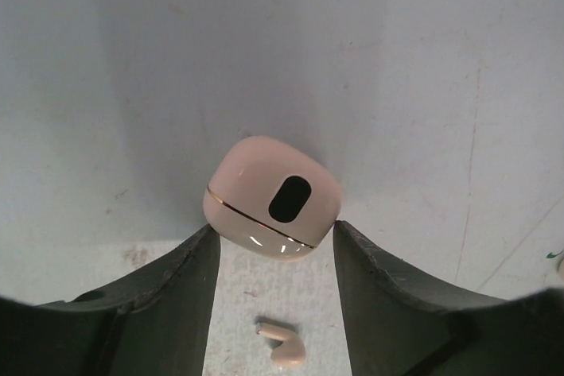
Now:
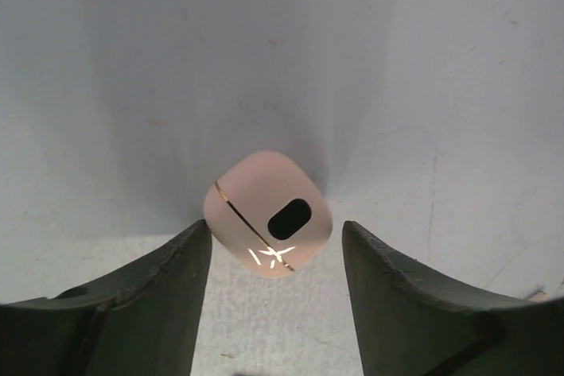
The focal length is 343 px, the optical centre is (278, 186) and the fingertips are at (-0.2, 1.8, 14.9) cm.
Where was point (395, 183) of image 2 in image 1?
[435, 99]
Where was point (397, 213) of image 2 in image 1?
[436, 135]
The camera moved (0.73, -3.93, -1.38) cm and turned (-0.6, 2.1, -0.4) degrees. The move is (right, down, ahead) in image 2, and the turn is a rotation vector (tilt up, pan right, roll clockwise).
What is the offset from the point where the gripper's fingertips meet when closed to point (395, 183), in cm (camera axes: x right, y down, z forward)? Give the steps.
In image 1: (435, 99)
Lens distortion: small
Corrected for the turn = (435, 99) rotated by (0.6, -2.1, 0.4) degrees = (421, 98)
Shift in y = 98 − 183 = -85 px
Pixels from centre = 98 − 186 = -88 px
Depth = (focal length × move down − pixels from centre × move ahead) / shift = (343 × (-3.93) − (-88) × (-1.38)) / (-85) = (-1347.99 − 121.44) / (-85) = -1469.43 / (-85) = 17.3 cm
Right of the camera = (x − centre x) × depth / focal length = (395 − 278) × 17.3 / 343 = 5.9 cm
Down from the camera = (y − centre y) × depth / focal length = (183 − 186) × 17.3 / 343 = -0.2 cm
Offset = (right, down, depth) − fingertips = (5.9, -0.2, 17.3) − (-0.2, 1.8, 14.9) = (6.1, -2.0, 2.4) cm
Would the fingertips close on that exact spot? no
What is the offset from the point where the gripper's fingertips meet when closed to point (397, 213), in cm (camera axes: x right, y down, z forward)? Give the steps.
In image 1: (436, 135)
Lens distortion: small
Corrected for the turn = (436, 135) rotated by (0.6, -2.1, 0.4) degrees = (422, 133)
Shift in y = 133 − 213 = -80 px
Pixels from centre = 133 − 186 = -53 px
Depth = (focal length × move down − pixels from centre × move ahead) / shift = (343 × (-3.93) − (-53) × (-1.38)) / (-80) = (-1347.99 − 73.14) / (-80) = -1421.13 / (-80) = 17.8 cm
Right of the camera = (x − centre x) × depth / focal length = (397 − 278) × 17.8 / 343 = 6.2 cm
Down from the camera = (y − centre y) × depth / focal length = (213 − 186) × 17.8 / 343 = 1.4 cm
Offset = (right, down, depth) − fingertips = (6.2, 1.4, 17.8) − (-0.2, 1.8, 14.9) = (6.4, -0.4, 2.9) cm
Would the fingertips close on that exact spot? no
